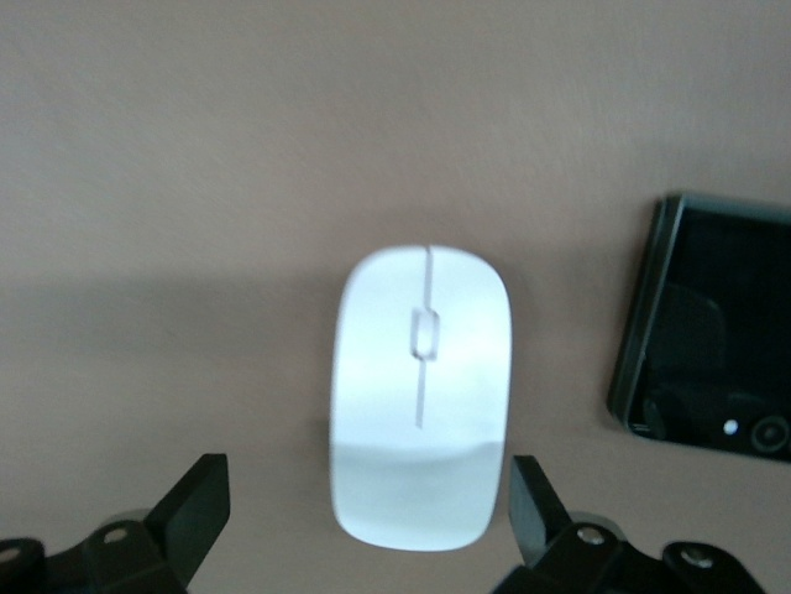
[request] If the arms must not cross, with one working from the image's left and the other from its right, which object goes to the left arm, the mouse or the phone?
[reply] the mouse
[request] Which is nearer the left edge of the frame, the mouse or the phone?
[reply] the mouse
